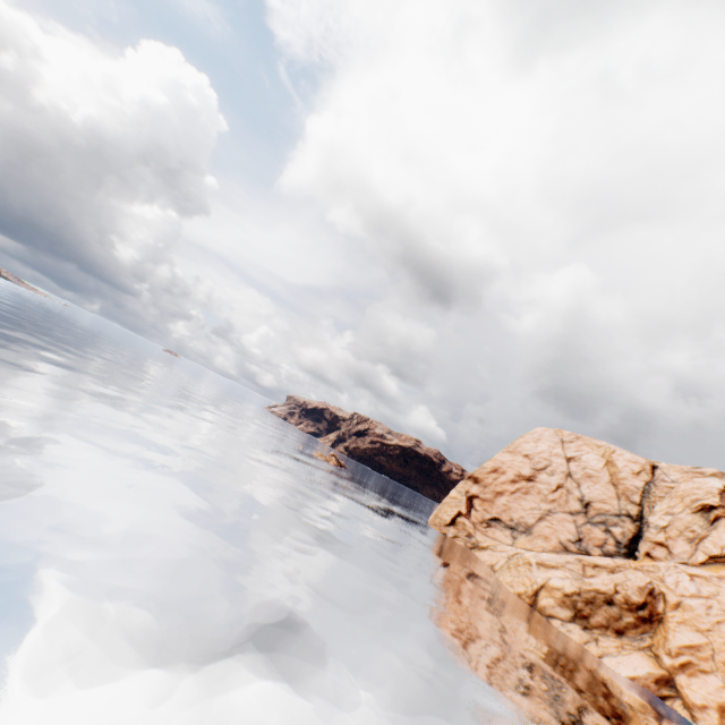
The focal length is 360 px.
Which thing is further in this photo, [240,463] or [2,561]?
[240,463]

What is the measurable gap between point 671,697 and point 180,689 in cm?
3946

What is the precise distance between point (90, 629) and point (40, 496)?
8.15 meters

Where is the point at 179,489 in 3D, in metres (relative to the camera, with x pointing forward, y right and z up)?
(23.61, -11.92, -8.30)

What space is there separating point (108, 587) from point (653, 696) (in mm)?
40640

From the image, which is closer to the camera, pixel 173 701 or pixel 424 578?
pixel 173 701

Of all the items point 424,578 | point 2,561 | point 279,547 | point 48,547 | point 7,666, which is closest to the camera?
point 7,666

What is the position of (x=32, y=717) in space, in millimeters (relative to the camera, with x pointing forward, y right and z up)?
(7578, -6903, -7424)

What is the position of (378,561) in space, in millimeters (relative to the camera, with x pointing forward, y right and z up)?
(28938, 1311, -15870)

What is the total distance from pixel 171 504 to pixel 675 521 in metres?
57.5

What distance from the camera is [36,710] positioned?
25.4 feet

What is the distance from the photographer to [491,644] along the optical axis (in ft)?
76.7

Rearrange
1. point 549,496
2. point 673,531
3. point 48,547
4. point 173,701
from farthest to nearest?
point 549,496 → point 673,531 → point 48,547 → point 173,701

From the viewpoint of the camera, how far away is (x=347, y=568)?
24.3 metres

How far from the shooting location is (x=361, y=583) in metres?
22.9

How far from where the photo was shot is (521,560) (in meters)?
45.0

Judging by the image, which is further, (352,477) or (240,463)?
(352,477)

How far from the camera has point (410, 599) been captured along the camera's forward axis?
24.2 m

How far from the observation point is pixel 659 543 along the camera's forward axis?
44500mm

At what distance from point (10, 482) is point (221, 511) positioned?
10.9m

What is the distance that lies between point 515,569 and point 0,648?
4835cm

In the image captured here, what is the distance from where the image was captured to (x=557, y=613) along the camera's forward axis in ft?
121

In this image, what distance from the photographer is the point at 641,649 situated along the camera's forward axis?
32.2 m
